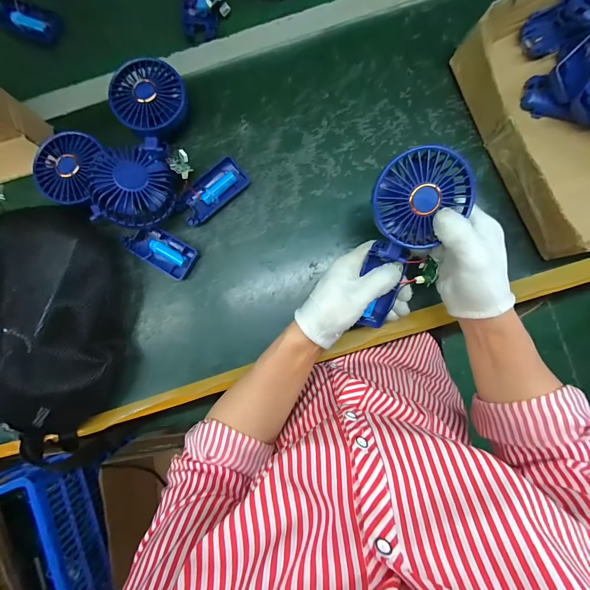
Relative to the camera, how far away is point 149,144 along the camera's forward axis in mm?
373

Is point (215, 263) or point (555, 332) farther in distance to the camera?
point (555, 332)

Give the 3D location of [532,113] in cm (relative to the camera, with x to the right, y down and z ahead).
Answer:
(29.8, -22.8, 38.4)

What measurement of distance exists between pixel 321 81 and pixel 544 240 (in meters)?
0.338

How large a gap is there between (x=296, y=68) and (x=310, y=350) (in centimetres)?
36.4

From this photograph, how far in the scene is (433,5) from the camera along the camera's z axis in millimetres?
407

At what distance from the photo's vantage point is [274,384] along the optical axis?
1.087 ft

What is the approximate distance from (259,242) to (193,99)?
20.7 cm

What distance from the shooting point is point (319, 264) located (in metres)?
0.392

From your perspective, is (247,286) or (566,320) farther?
(566,320)

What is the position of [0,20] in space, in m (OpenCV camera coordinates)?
(-0.404, -0.377, 0.420)

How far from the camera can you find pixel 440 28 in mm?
399

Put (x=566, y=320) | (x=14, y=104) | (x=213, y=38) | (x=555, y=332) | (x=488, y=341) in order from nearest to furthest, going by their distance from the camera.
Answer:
(x=488, y=341) → (x=14, y=104) → (x=213, y=38) → (x=555, y=332) → (x=566, y=320)

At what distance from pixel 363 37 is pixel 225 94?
19.3 cm

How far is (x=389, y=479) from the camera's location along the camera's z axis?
23.7 centimetres

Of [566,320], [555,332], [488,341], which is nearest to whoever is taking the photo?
[488,341]

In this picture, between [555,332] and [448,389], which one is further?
[555,332]

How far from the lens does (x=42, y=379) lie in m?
0.351

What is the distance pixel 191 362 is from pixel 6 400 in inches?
7.66

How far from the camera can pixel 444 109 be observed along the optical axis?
0.392 meters

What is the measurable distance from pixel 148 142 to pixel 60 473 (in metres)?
0.886

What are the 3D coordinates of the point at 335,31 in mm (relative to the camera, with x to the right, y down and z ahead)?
(52, -341, 397)

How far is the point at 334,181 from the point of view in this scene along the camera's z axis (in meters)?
0.396
